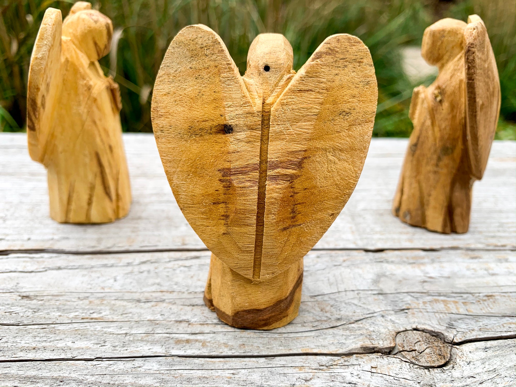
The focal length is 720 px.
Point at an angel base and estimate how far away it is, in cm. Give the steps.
Location: (254, 296)
Edges: (204, 292), (300, 299)
Span in pixels = sqrt((300 - 204)**2 + (299 - 292)**2) = 96 px
Actual span ~ 3.4 cm
Distance from the camera = focal length * actual span / span in pixels = 720 * 3.4 / 96 = 25.5 cm
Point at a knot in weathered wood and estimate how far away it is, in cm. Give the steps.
Location: (421, 348)
Edges: (395, 342), (449, 356)
Span in pixels = sqrt((449 - 395)**2 + (356 - 342)**2) = 56 px
Actual span ~ 1.9 cm
Distance from the camera = focal length * actual span / span in pixels = 720 * 1.9 / 56 = 24.4 cm
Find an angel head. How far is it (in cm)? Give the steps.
Location: (269, 60)
Edges: (265, 95), (274, 33)
Span in pixels = sqrt((274 - 265)**2 + (95 - 33)**2) = 63 px
Actual span ~ 2.0 cm
Distance from the camera = focal length * actual span / span in pixels = 720 * 2.0 / 63 = 22.9 cm
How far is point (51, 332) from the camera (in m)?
0.252
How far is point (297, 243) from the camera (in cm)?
23.0
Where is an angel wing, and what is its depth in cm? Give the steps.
Location: (209, 143)
Edges: (186, 27), (236, 271)
Span in pixels = sqrt((236 - 186)**2 + (271 - 27)**2) = 249 px
Actual span ~ 7.6 cm
Distance from the camera = focal length * actual span / span in pixels = 720 * 7.6 / 249 = 22.0 cm
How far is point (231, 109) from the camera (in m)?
0.218
